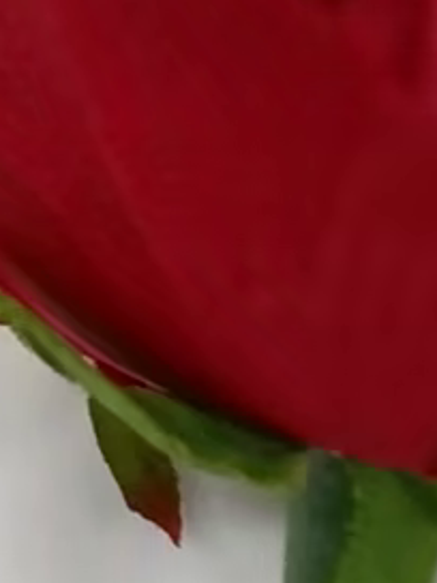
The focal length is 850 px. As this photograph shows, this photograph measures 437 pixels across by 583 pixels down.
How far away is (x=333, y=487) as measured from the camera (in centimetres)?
10.3

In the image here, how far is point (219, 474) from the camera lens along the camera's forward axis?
0.10 meters

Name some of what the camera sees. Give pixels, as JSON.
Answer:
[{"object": "bloom", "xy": [337, 99]}]

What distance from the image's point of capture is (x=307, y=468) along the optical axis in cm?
10.3

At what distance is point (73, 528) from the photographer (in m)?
0.11

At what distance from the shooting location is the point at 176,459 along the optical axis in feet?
0.34

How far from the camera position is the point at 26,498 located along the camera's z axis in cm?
10.8

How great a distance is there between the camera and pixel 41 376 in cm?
10.7

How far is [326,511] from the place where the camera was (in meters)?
0.10
